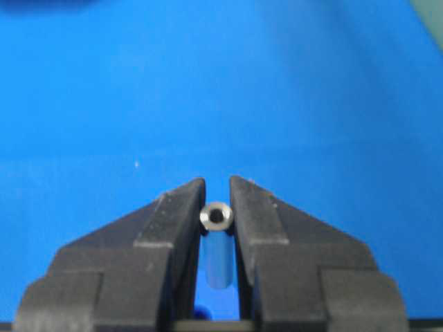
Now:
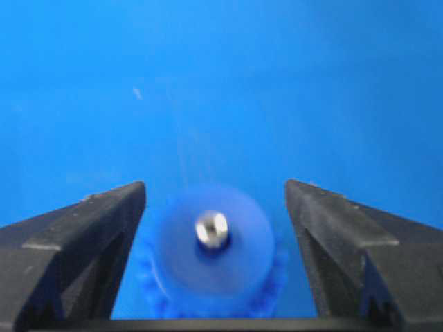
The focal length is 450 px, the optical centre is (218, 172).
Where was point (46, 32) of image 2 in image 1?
[57, 99]
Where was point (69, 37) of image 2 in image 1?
[77, 105]
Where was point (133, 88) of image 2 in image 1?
[131, 158]
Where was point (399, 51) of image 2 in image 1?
[369, 132]
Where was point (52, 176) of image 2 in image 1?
[55, 237]
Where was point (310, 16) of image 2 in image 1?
[293, 94]
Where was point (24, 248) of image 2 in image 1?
on the gripper
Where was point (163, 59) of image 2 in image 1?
[158, 130]
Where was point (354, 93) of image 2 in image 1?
[325, 171]
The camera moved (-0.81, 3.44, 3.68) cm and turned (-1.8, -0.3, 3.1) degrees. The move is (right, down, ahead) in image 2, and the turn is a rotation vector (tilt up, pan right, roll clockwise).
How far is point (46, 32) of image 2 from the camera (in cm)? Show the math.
Match in image 1: (57, 99)
Lens distortion: small
Corrected for the turn = (57, 99) rotated by (1.8, 0.3, -3.1) degrees = (55, 93)
Shift in y = 93 - 32 = 61 px
Pixels from centre = 93 - 172 = -79 px
Depth = (focal length · move down - pixels from centre · move ahead) / shift = (450 · 3.44 - (-79) · 3.68) / 61 = (1548 - (-290.72)) / 61 = 1838.72 / 61 = 30.1 cm
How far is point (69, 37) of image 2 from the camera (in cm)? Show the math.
Match in image 1: (77, 105)
Lens distortion: small
Corrected for the turn = (77, 105) rotated by (1.8, 0.3, -3.1) degrees = (75, 98)
Shift in y = 98 - 37 = 61 px
Pixels from centre = 98 - 172 = -74 px
Depth = (focal length · move down - pixels from centre · move ahead) / shift = (450 · 3.44 - (-74) · 3.68) / 61 = (1548 - (-272.32)) / 61 = 1820.32 / 61 = 29.8 cm
